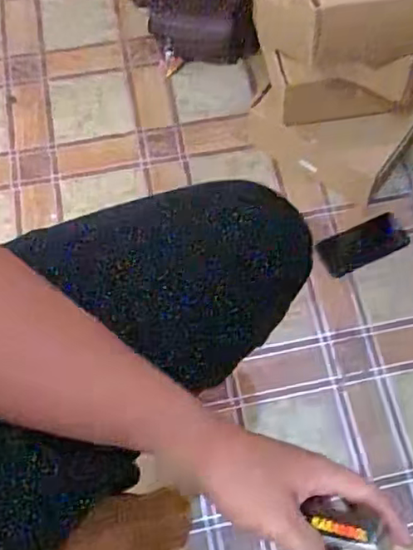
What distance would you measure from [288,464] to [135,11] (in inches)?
46.14

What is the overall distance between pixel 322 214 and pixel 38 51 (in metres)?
0.711

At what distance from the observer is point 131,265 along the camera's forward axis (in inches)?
20.11

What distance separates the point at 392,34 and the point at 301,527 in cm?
66.8

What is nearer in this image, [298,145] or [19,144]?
[298,145]

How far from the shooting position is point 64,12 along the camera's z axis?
1376 millimetres

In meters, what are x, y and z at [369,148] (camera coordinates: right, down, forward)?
(0.292, -0.226, 1.070)

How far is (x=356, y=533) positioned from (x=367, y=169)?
810mm

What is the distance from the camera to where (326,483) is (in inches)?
15.77

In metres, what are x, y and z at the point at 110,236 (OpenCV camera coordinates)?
(-0.077, -0.031, 0.499)

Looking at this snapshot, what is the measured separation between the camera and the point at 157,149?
3.821 ft

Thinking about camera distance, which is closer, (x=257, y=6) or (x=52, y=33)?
(x=257, y=6)

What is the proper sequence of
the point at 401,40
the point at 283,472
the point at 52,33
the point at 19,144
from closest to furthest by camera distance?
the point at 283,472 → the point at 401,40 → the point at 19,144 → the point at 52,33

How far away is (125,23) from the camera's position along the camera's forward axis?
132.3 centimetres

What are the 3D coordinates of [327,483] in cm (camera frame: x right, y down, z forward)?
(8.2, 14.1, 40.1)

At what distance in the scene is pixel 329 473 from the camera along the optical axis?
40.5 cm

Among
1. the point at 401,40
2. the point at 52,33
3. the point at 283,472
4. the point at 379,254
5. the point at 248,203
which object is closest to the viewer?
the point at 283,472

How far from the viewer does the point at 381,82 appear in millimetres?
912

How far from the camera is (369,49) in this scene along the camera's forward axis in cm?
83.1

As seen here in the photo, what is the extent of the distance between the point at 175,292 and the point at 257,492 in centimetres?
19.5

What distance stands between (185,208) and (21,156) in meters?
0.754

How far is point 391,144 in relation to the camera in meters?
1.057
